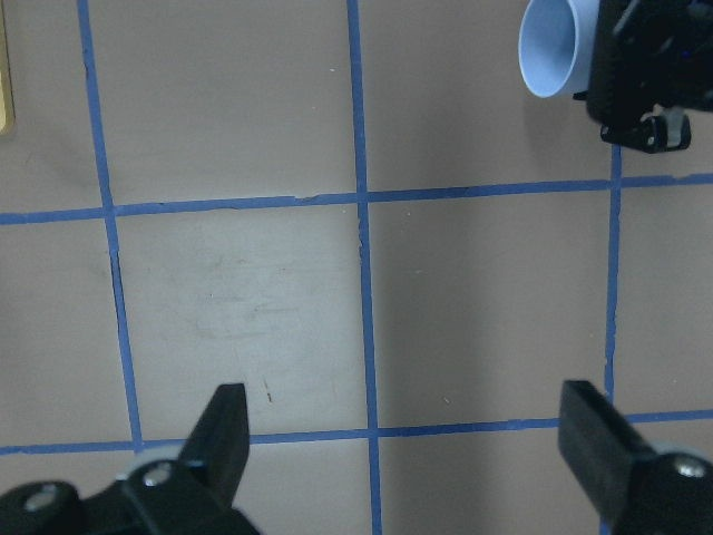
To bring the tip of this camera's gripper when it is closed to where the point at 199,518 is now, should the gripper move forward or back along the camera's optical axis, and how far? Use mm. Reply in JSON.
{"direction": "back", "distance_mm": 79}

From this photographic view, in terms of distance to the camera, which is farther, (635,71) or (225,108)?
(225,108)

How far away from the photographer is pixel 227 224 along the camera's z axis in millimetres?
495

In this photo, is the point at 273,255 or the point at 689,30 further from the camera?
the point at 273,255

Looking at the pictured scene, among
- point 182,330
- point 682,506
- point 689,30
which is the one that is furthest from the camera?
point 182,330

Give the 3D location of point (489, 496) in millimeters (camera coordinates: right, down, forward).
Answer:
(130, 241, 544)

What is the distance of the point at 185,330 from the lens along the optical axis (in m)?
0.512

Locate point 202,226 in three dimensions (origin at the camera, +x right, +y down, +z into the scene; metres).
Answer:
(-0.155, -0.037, 0.495)

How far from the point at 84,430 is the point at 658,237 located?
601 millimetres

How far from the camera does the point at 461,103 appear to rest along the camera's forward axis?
0.479 m

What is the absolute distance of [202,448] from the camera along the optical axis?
11.1 centimetres

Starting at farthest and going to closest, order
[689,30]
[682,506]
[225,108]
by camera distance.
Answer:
[225,108], [689,30], [682,506]

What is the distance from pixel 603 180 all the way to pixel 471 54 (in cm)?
17.1

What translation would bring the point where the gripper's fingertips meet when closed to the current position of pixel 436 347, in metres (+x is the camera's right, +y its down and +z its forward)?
(0.058, 0.042, 0.358)

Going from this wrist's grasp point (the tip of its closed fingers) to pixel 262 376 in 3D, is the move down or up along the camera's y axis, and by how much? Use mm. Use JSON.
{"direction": "down", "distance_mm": 71}

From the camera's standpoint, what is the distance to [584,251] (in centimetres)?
50.3

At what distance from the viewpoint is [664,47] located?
0.274m

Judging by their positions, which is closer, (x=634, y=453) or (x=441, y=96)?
(x=634, y=453)

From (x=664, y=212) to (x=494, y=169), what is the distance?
6.70 inches

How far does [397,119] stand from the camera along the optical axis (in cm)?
48.1

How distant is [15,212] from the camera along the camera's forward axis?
49.1 centimetres

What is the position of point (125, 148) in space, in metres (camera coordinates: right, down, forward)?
(-0.223, -0.108, 0.482)

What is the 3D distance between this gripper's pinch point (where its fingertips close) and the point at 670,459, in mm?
74

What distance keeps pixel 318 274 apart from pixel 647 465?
0.414 m

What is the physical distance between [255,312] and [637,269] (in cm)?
37.4

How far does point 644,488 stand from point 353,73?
1.441ft

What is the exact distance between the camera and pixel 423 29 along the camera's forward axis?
46.8 cm
